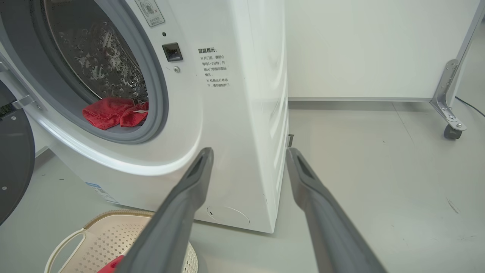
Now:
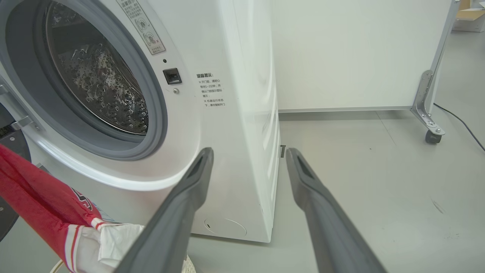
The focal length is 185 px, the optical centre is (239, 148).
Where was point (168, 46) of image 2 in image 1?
[167, 17]
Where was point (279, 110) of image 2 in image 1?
[289, 98]
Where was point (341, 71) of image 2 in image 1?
[358, 57]
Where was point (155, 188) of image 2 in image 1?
[158, 173]
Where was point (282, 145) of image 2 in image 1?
[291, 135]
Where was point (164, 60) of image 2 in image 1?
[163, 34]
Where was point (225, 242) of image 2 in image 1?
[227, 230]
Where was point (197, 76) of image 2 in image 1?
[199, 51]
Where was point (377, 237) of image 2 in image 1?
[386, 234]
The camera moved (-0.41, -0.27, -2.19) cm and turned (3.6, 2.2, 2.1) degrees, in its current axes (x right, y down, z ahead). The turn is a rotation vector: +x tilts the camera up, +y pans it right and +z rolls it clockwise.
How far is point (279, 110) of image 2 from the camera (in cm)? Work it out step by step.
In image 1: (289, 98)
Lens distortion: small
Corrected for the turn = (289, 98) rotated by (-3.6, -2.2, -2.1) degrees = (279, 109)
Parallax in y = 109 - 110 = -1 px, too small to triangulate
Estimated depth ≈ 95.8 cm
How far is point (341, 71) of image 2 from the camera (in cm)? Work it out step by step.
In image 1: (358, 57)
Lens distortion: small
Corrected for the turn = (358, 57) rotated by (-3.6, -2.2, -2.1) degrees = (342, 69)
Parallax in y = 69 - 71 = -2 px, too small to triangulate
Estimated depth ≈ 78.2 cm
